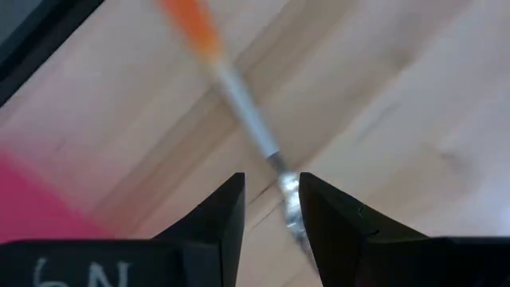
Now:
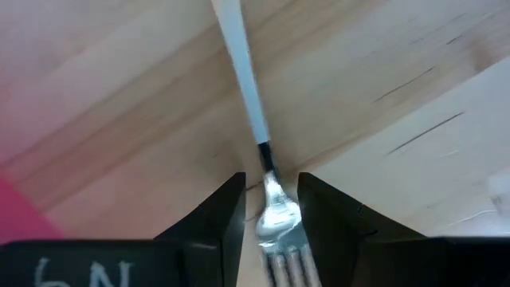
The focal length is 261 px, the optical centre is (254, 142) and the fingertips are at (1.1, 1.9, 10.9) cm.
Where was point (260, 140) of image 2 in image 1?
[269, 153]
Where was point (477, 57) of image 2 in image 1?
[407, 51]
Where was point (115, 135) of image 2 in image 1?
[167, 169]
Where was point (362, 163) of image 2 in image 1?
[343, 151]
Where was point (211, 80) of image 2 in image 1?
[224, 118]
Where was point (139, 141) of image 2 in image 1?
[184, 170]
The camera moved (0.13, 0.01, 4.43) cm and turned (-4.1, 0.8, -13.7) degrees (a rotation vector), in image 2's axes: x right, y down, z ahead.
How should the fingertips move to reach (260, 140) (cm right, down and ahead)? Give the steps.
Same point in image 1: (269, 153)
Lens distortion: small
Corrected for the turn = (269, 153) rotated by (4.1, -0.8, 13.7) degrees = (265, 137)
Shift in x = 265 - 260 = 5 px, too small to triangulate
Depth by eye ≈ 10.7 cm
Right of the camera = (x - centre x) × depth / focal length = (260 - 254) × 10.7 / 261 = 0.2 cm
Down from the camera = (y - centre y) × depth / focal length = (140 - 142) × 10.7 / 261 = -0.1 cm
From the fingertips = (right, down, depth) - fingertips = (0.2, -0.1, 10.7) - (1.1, 1.9, 10.9) = (-0.9, -2.0, -0.2) cm
Between the fingers? no
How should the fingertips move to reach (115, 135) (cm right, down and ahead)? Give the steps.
Same point in image 1: (167, 169)
Lens distortion: small
Corrected for the turn = (167, 169) rotated by (4.1, -0.8, 13.7) degrees = (161, 129)
Shift in x = 161 - 115 = 46 px
Pixels from centre = 161 - 254 = -93 px
Depth = (focal length × move right - pixels from centre × move ahead) / shift = (261 × 0.13 - (-93) × 4.43) / 46 = (33.93 - (-411.99)) / 46 = 445.92 / 46 = 9.7 cm
Right of the camera = (x - centre x) × depth / focal length = (115 - 254) × 9.7 / 261 = -5.2 cm
Down from the camera = (y - centre y) × depth / focal length = (135 - 142) × 9.7 / 261 = -0.3 cm
From the fingertips = (right, down, depth) - fingertips = (-5.2, -0.3, 9.7) - (1.1, 1.9, 10.9) = (-6.3, -2.2, -1.2) cm
Between the fingers? no
